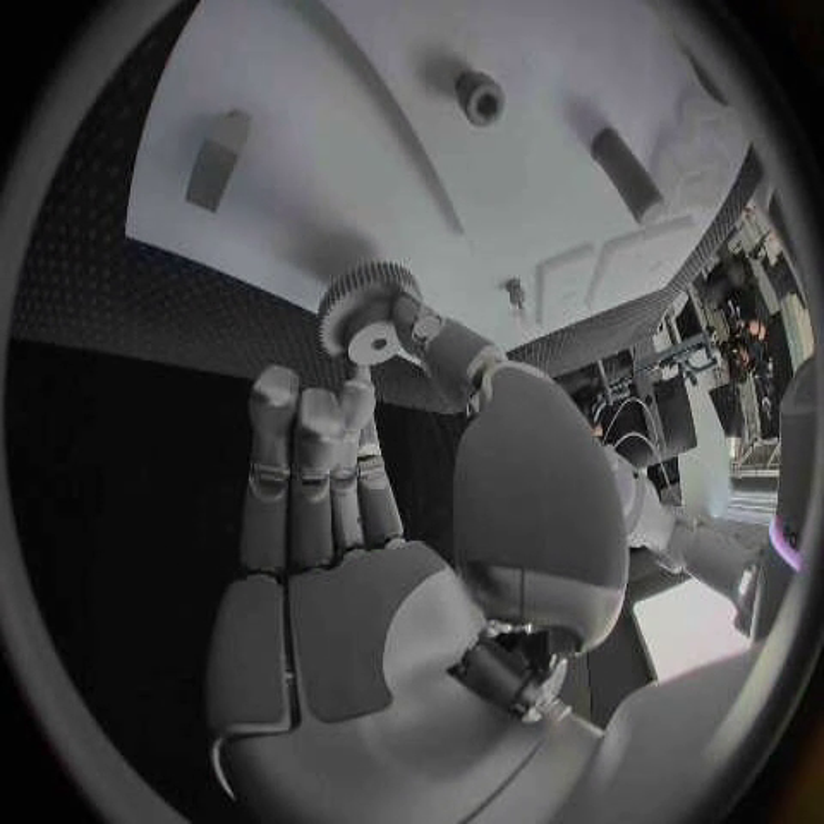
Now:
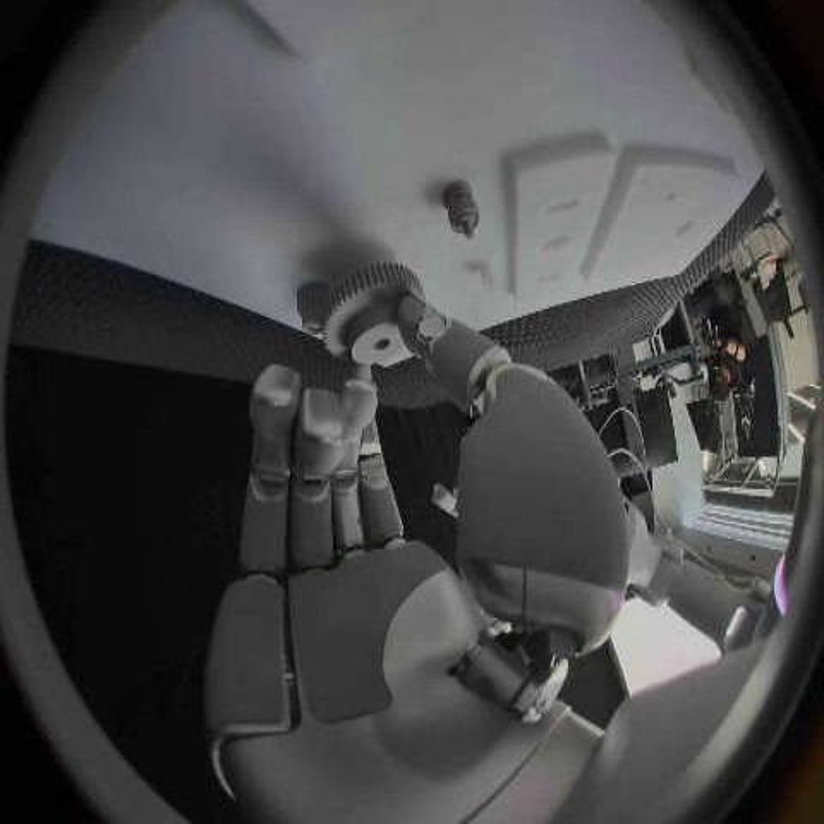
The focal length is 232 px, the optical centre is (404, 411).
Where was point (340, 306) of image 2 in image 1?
moved
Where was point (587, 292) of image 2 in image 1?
[592, 314]
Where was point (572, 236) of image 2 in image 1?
[576, 290]
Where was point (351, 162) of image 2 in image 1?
[467, 274]
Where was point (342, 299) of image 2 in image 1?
moved
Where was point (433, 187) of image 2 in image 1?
[501, 281]
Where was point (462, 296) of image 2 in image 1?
[507, 328]
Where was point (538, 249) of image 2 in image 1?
[555, 300]
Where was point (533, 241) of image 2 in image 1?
[552, 297]
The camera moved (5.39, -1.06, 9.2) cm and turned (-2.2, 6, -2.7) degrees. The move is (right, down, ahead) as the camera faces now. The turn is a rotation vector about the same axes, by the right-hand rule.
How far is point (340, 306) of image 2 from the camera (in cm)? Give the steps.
Match in image 1: it moved, so can't triangulate
Estimated depth ~ 10.1 cm
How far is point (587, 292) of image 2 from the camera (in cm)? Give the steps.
Match in image 1: (592, 314)
Lens distortion: too large to triangulate
Estimated depth ~ 17.8 cm
